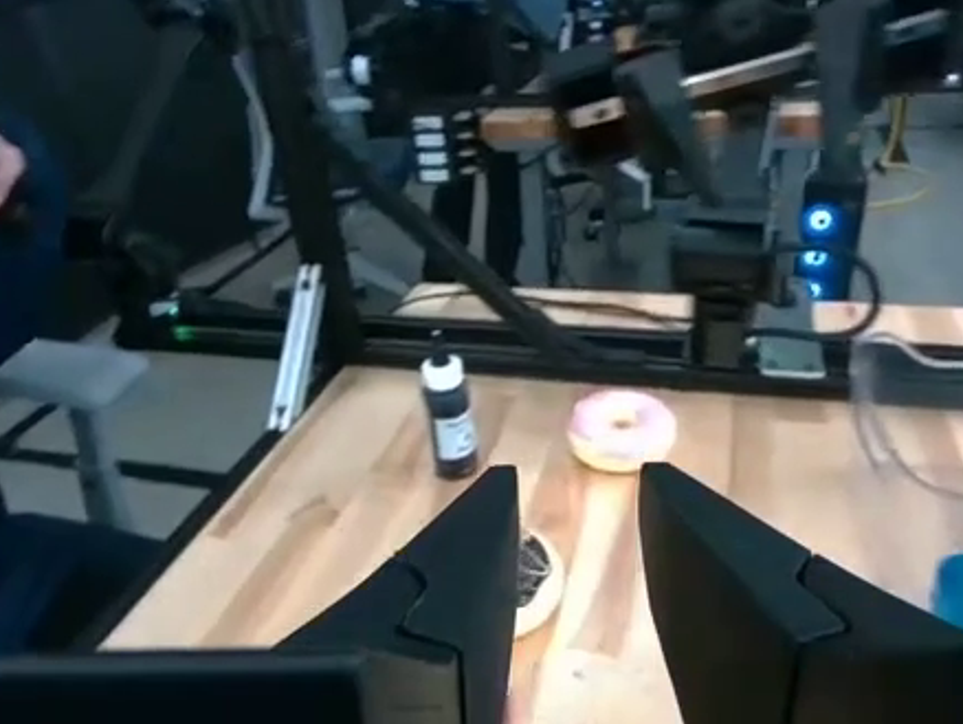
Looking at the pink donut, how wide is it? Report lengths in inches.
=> Approximately 3.2 inches.
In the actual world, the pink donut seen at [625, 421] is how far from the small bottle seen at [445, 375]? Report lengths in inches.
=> Approximately 5.8 inches.
